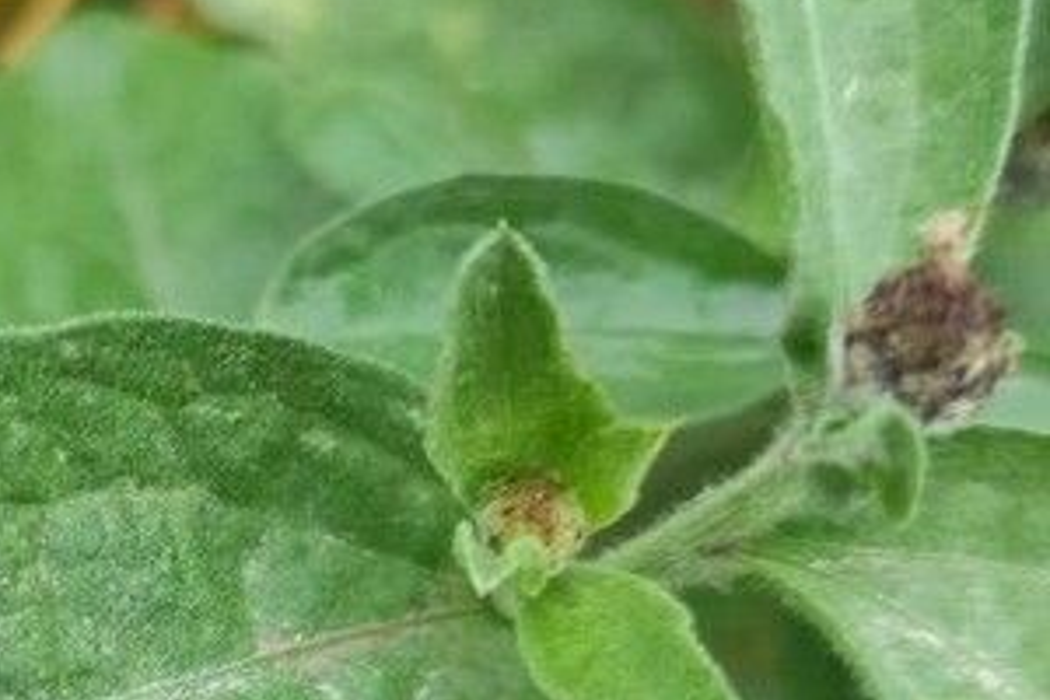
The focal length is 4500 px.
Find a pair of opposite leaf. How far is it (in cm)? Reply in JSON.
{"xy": [558, 505], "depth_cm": 21.3}
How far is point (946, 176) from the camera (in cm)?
21.4
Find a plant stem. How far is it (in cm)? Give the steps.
Position in the image: (722, 516)
Opposite edges: (628, 572), (810, 456)
Apparent span = √((810 − 628)² + (572 − 456)²) = 216 px
Actual span ≈ 1.0 cm
Distance = focal length × actual span / apparent span = 4500 × 1.0 / 216 = 20.8 cm
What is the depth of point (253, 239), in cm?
26.8
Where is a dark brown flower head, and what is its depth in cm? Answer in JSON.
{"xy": [932, 334], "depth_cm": 19.9}
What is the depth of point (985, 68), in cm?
21.4
